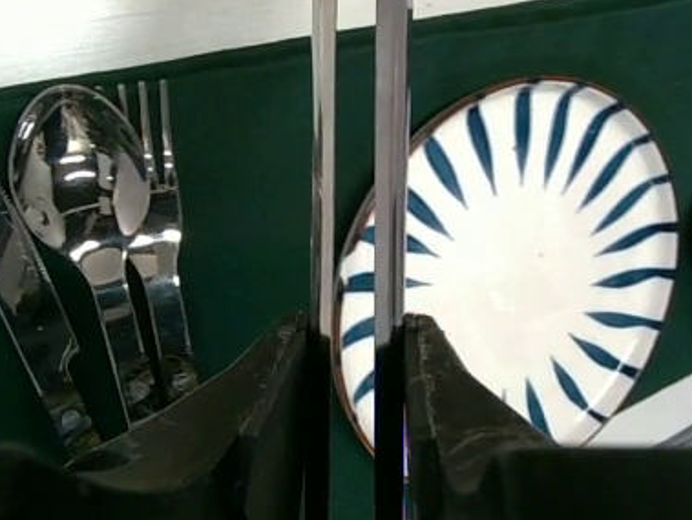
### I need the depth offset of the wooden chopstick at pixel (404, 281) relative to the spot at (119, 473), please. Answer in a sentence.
There isn't a wooden chopstick in this view.

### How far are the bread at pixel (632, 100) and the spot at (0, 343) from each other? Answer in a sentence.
I can't spot any bread.

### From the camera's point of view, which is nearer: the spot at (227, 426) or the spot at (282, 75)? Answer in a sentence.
For the spot at (227, 426) versus the spot at (282, 75), closer to the camera is the spot at (227, 426).

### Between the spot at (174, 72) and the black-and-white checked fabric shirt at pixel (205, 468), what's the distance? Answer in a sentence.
I'd need a view that shows the black-and-white checked fabric shirt, and this one doesn't.

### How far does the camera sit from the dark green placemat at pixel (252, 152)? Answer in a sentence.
The camera sees the dark green placemat at pixel (252, 152) at a depth of 26.3 cm.

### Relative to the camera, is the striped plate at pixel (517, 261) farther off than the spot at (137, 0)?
Yes

